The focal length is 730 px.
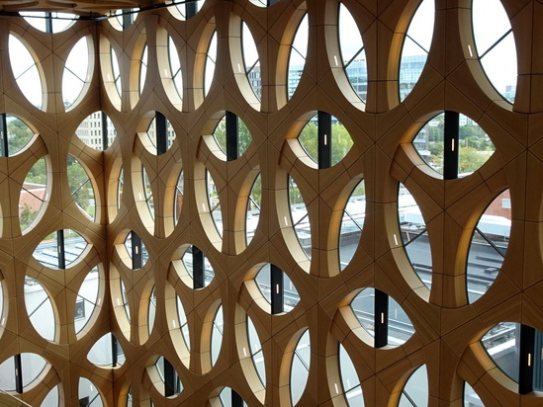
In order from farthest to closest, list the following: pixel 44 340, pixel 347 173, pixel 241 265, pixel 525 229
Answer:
pixel 44 340 → pixel 241 265 → pixel 347 173 → pixel 525 229

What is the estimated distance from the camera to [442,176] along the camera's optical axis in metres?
13.9

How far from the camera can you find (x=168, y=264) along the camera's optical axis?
2076cm

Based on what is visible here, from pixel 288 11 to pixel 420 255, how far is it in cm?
611

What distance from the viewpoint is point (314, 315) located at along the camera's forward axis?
16477mm

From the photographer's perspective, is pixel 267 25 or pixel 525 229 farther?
pixel 267 25

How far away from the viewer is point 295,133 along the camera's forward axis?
1668 cm

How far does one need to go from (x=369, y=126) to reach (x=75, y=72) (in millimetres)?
11854

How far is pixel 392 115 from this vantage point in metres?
14.3

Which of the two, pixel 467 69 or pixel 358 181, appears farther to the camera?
pixel 358 181

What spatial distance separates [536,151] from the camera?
12264 millimetres

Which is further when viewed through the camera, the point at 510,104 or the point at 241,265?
the point at 241,265

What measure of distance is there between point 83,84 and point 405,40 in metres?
12.3

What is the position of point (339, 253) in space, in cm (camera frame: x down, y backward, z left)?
(109, -1615, -148)

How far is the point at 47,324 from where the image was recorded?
2325 cm

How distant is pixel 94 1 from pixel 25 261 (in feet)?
26.9

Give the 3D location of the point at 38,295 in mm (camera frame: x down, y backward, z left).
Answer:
(2934, -22877, 7414)

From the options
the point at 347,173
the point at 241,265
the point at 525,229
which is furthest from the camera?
the point at 241,265

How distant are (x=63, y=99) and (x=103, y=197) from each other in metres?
3.37

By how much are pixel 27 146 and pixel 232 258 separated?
7.99m

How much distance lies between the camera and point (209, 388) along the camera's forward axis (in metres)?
19.8

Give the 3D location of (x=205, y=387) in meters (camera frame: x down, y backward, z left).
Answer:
(5.05, -19.98, 1.82)

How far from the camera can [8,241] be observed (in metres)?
21.7
